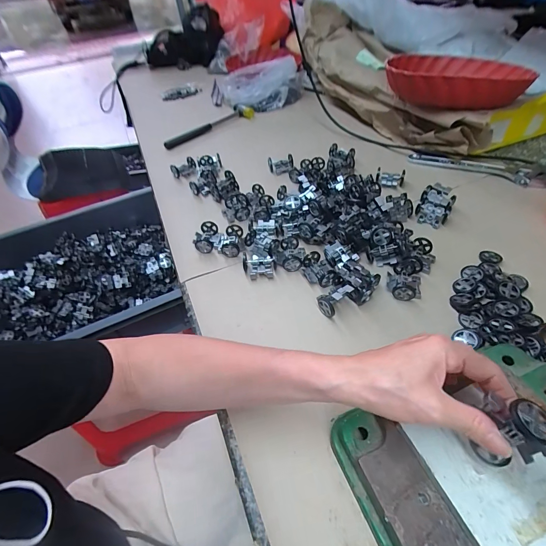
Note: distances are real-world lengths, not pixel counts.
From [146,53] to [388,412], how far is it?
1.392 meters

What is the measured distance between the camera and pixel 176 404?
0.974 feet

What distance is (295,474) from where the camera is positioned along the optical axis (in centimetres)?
29.1

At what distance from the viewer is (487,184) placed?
557 millimetres

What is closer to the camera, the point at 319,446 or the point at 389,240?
the point at 319,446

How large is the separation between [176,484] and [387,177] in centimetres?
57.8

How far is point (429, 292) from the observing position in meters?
0.413

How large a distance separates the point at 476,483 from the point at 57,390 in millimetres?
315

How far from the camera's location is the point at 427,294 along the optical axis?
16.19 inches

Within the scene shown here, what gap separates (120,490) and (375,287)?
16.27 inches

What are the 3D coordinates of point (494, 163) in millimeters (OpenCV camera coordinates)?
(407, -200, 580)

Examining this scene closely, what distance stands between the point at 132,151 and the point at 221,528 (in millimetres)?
2047

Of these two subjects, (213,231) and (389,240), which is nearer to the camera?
(389,240)

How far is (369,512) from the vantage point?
0.841ft

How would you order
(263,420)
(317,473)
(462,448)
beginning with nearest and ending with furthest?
(462,448)
(317,473)
(263,420)

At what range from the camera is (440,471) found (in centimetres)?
23.8

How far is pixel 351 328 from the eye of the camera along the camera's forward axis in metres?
0.398

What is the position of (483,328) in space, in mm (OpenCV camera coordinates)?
(238, 63, 359)

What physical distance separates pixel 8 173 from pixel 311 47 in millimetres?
1071

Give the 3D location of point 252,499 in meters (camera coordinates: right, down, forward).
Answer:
(-0.018, 0.200, 0.280)

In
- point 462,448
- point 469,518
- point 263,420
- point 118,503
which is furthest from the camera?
point 118,503

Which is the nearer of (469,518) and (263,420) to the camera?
(469,518)

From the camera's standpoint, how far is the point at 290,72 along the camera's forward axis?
84.8 cm
